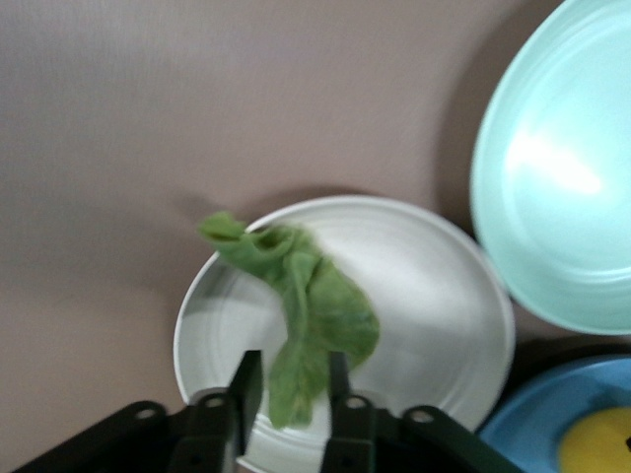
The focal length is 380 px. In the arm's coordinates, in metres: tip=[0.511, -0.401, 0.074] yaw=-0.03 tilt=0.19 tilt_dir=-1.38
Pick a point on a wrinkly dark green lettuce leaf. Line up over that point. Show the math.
Wrinkly dark green lettuce leaf: pixel (329, 315)
Spot straight below the gripper: (295, 334)
Gap right in the picture ≈ 0.019 m
Gap up in the picture ≈ 0.011 m
Picture right, in the arm's axes = (cos(yaw), sin(yaw)) = (cos(-0.03), sin(-0.03)) = (1.000, -0.030)
Picture up, in the arm's axes = (-sin(yaw), cos(yaw)) = (0.030, 1.000)
Move = gap right × picture right + gap up × picture up = 0.019 × (1.000, -0.030) + 0.011 × (0.030, 1.000) = (0.019, 0.010) m
Goal = tip + move = (0.511, -0.401) + (0.019, 0.010) = (0.530, -0.391) m
Length of the move = √(0.019² + 0.010²) = 0.021 m
Lined up before moving (within 0.02 m)? 0.021 ≥ 0.02, so no
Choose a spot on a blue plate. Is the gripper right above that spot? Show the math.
Blue plate: pixel (526, 429)
Spot straight below the gripper: (295, 334)
Gap right in the picture ≈ 0.154 m
Gap up in the picture ≈ -0.091 m
Picture right, in the arm's axes = (cos(yaw), sin(yaw)) = (cos(-0.03), sin(-0.03)) = (1.000, -0.030)
Picture up, in the arm's axes = (-sin(yaw), cos(yaw)) = (0.030, 1.000)
Move = gap right × picture right + gap up × picture up = 0.154 × (1.000, -0.030) + (-0.091) × (0.030, 1.000) = (0.151, -0.096) m
Goal = tip + move = (0.511, -0.401) + (0.151, -0.096) = (0.662, -0.497) m
Length of the move = √(0.151² + (-0.096)²) = 0.179 m
Lined up (within 0.02 m)? 0.179 ≥ 0.02, so no
